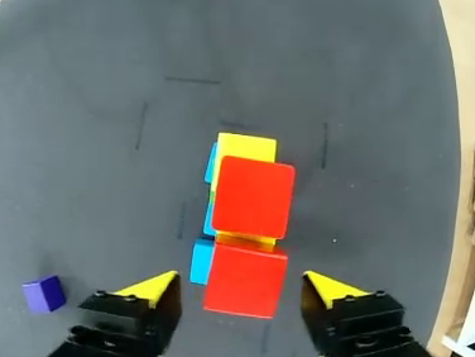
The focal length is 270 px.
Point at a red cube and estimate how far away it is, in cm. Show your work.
Position in the image: (245, 271)
Edges: (209, 274), (282, 287)
Apparent span = sqrt((282 - 209)**2 + (287 - 274)**2) = 74 px
Actual span ~ 2.8 cm
Distance = focal length * actual span / apparent span = 270 * 2.8 / 74 = 10.2 cm
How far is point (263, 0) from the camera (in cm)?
23.3
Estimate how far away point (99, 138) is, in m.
0.213
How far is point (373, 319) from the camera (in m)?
0.066
